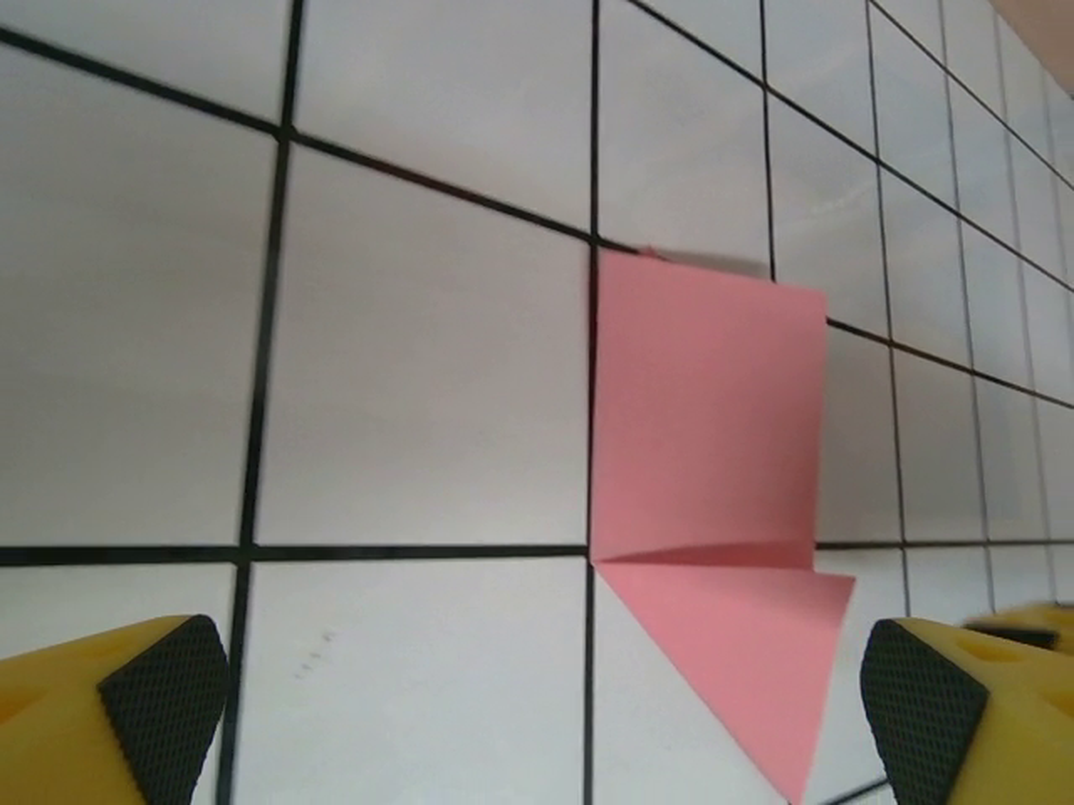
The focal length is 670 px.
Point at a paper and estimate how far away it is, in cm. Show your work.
Pixel: (710, 356)
Endpoints: (722, 274), (722, 721)
Size in the image = 721 − 274 = 447 px
Physical size ≈ 16.3 cm
Distance = focal length × physical size / size in the image = 670 × 16.3 / 447 = 24.4 cm
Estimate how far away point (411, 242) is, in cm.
17.8
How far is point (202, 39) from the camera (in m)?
0.152
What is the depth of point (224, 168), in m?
0.151
